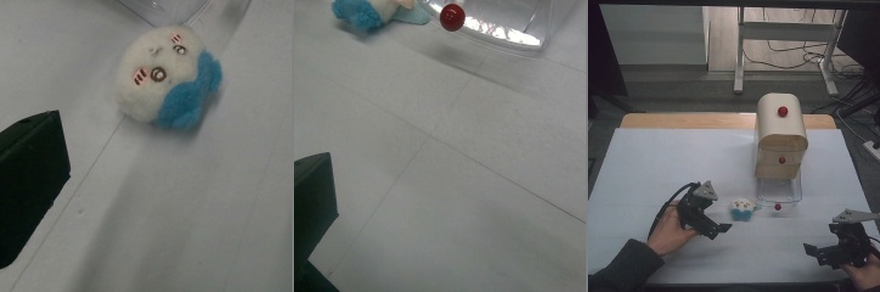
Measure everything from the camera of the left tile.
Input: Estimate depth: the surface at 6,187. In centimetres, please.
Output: 6.6 cm
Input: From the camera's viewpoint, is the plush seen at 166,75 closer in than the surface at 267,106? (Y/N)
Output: Y
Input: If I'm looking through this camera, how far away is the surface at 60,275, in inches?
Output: 5.2 in
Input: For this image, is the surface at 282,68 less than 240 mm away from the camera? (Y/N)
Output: Y
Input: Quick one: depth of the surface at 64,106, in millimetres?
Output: 169 mm
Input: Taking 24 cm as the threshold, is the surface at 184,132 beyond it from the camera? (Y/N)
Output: N
